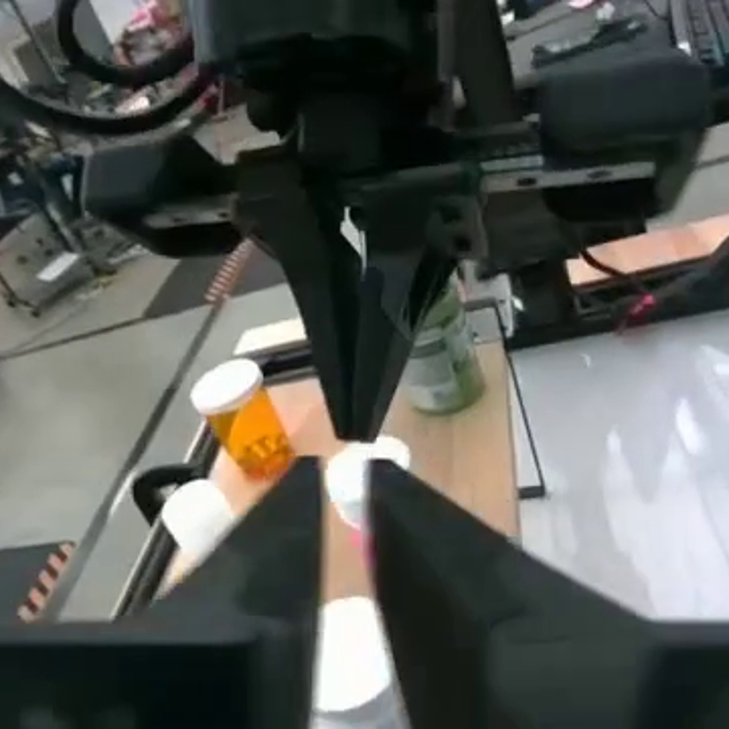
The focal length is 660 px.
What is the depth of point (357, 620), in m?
0.21
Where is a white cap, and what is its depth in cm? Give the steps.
Position in the image: (227, 383)
Edge pixels: (195, 408), (259, 365)
Size in pixels = √((259 - 195)² + (408 - 365)²) = 77 px
Real size ≈ 4.6 cm
Distance = focal length × real size / size in pixels = 660 × 4.6 / 77 = 39.4 cm
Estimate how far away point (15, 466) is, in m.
2.75
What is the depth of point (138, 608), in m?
0.57
